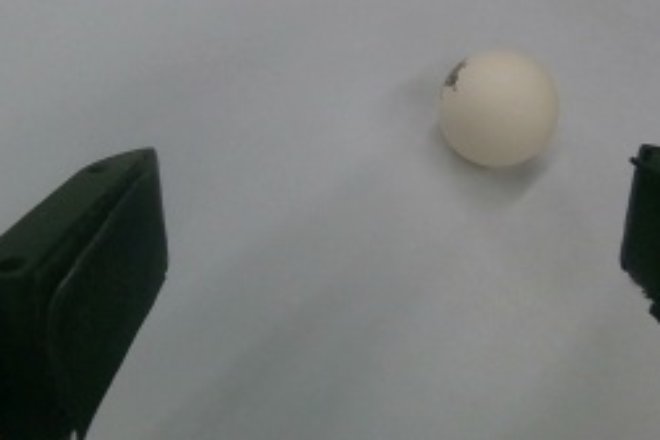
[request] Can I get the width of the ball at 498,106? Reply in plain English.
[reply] Roughly 1.5 inches.
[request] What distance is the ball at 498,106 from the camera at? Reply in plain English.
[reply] Roughly 7.0 inches.
